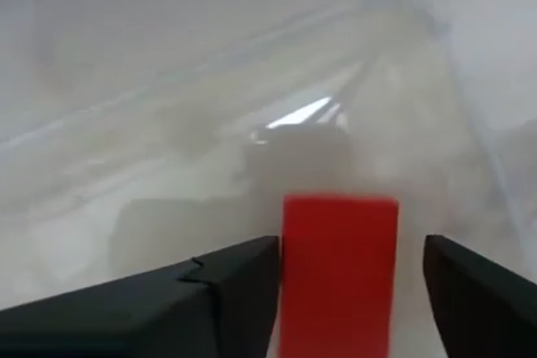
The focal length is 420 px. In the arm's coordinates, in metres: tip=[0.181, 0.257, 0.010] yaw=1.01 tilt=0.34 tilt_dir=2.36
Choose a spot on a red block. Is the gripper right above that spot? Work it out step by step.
Red block: at (339, 295)
Going straight down, the gripper lands at: (351, 253)
Error right in the picture: about -0.003 m
Error up in the picture: about -0.012 m
Picture right, in the arm's axes = (cos(yaw), sin(yaw)) = (cos(1.01), sin(1.01)) = (0.532, 0.847)
Picture up, in the arm's axes = (-sin(yaw), cos(yaw)) = (-0.847, 0.532)
Move = error right * picture right + error up * picture up = -0.003 * (0.532, 0.847) + (-0.012) * (-0.847, 0.532) = (0.009, -0.009) m
Target = tip + move = (0.181, 0.257) + (0.009, -0.009) = (0.190, 0.248) m
Distance to move = sqrt(0.009^2 + (-0.009)^2) = 0.013 m
Lined up (within 0.02 m)? 0.013 < 0.02, so yes
